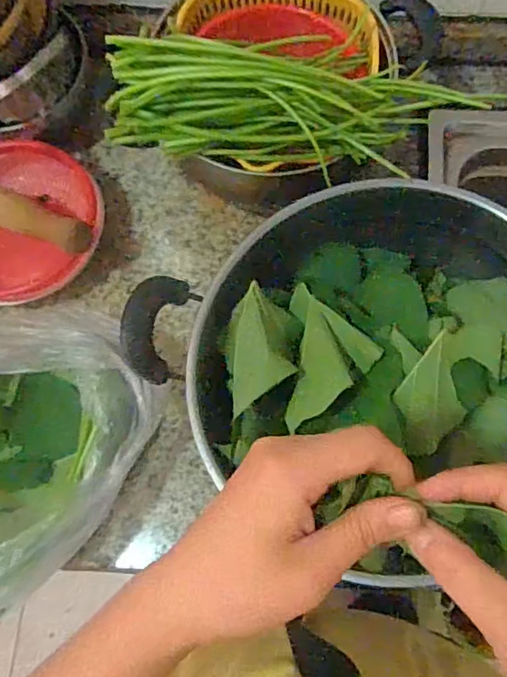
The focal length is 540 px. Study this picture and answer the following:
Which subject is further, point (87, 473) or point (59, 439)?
point (59, 439)

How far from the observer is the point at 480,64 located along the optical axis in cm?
63.5

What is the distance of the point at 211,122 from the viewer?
0.485m

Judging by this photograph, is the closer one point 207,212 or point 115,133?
point 115,133

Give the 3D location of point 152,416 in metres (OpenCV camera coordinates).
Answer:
(-0.090, 0.071, 0.508)

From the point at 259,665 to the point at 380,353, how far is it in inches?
9.97

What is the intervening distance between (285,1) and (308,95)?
17.9cm

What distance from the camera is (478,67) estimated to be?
63.7cm

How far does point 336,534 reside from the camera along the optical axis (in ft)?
0.725

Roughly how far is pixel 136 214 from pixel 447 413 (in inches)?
16.01

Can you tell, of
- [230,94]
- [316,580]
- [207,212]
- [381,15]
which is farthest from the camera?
[207,212]

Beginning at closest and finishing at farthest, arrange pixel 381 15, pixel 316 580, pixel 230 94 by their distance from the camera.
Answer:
pixel 316 580 → pixel 230 94 → pixel 381 15

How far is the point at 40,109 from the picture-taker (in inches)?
23.48

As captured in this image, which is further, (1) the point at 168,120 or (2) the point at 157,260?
(2) the point at 157,260

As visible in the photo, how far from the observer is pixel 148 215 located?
633 mm

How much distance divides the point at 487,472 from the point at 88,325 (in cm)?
40.6

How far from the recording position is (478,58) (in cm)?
62.9

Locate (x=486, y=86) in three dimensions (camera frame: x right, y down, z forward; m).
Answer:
(0.288, -0.309, 0.647)

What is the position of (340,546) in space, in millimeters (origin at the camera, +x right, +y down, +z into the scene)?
(36, 86, 220)

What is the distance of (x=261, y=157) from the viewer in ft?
1.658

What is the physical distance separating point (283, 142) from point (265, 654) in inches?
16.61

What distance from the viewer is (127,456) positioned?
48.8 cm

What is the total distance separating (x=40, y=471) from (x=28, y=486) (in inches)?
0.65
